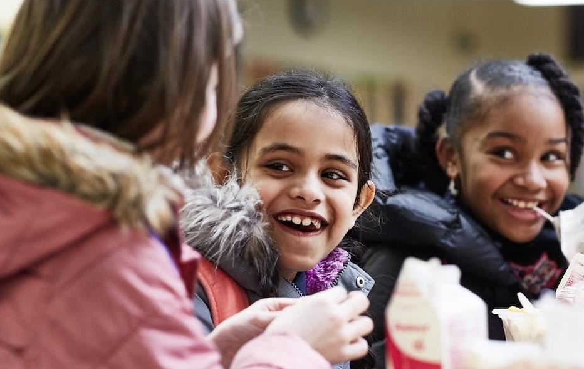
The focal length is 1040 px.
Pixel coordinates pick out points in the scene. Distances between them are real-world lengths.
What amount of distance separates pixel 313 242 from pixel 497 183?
558 mm

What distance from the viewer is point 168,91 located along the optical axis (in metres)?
1.14

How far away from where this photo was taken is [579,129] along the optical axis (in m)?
2.19

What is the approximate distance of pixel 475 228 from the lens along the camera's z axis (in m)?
2.08

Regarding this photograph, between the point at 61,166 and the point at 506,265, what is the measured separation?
125 cm

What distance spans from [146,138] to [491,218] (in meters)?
1.12

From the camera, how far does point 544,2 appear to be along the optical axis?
8640 millimetres

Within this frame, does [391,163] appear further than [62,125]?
Yes

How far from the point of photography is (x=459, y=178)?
7.27 feet

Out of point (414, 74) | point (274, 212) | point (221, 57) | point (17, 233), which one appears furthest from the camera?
point (414, 74)

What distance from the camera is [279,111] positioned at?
1756mm

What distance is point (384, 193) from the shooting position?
2115mm

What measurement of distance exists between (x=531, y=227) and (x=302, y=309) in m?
1.00

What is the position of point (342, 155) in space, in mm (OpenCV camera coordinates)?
(85, -48, 1740)

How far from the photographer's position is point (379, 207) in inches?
81.5

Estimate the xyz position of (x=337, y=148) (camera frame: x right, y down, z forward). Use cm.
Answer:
(8, -6, 174)

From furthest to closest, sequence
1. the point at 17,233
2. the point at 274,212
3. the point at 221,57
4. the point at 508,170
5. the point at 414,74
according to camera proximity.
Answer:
the point at 414,74 > the point at 508,170 > the point at 274,212 > the point at 221,57 > the point at 17,233

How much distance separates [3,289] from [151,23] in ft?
1.07

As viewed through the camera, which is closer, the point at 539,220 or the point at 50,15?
the point at 50,15

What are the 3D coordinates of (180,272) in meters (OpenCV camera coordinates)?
(-0.13, 0.10, 1.22)

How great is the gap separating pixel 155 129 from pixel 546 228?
4.21 ft

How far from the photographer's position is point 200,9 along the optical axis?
119cm

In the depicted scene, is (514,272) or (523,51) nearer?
(514,272)
